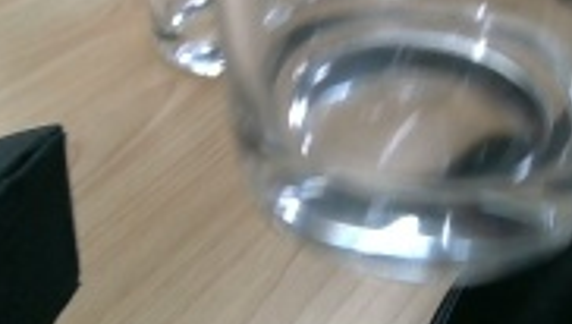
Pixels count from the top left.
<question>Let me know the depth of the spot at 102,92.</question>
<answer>It's 28.4 centimetres away.</answer>
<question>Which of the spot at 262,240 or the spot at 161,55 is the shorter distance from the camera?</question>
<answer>The spot at 262,240 is in front.</answer>
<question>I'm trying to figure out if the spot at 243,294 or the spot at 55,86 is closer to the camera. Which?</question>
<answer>The spot at 243,294 is closer to the camera.</answer>
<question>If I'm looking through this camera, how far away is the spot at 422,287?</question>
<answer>Approximately 21.3 centimetres.</answer>
